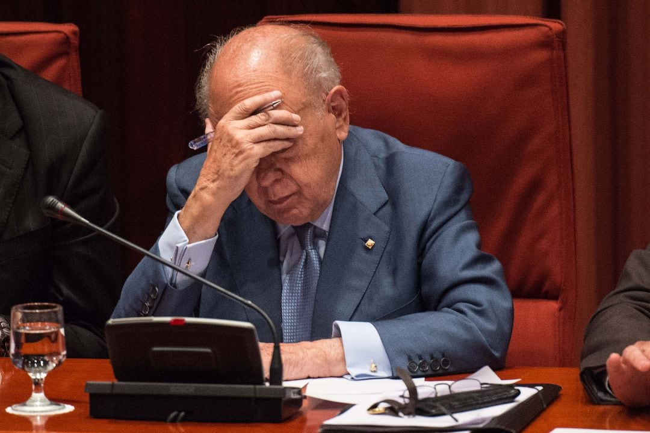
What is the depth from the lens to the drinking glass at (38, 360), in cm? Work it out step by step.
Edges: (38, 302), (38, 413)
Real size parallel to the image plane ≈ 14.8 cm
Size in the image = 413 − 302 = 111 px
Focal length ≈ 7620 px
Distance from the camera = focal length × real size / size in the image = 7620 × 14.8 / 111 = 1016.0 cm
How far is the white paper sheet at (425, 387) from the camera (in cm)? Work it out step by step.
Edges: (304, 394), (519, 379)
Real size parallel to the image plane ≈ 29.3 cm
Size in the image = √((519 − 304)² + (394 − 379)²) = 216 px
Distance from the camera = focal length × real size / size in the image = 7620 × 29.3 / 216 = 1033.6 cm
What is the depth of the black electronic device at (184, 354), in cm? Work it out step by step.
Edges: (107, 349), (260, 352)
Real size parallel to the image plane ≈ 20.4 cm
Size in the image = √((260 − 107)² + (352 − 349)²) = 153 px
Distance from the camera = focal length × real size / size in the image = 7620 × 20.4 / 153 = 1016.0 cm
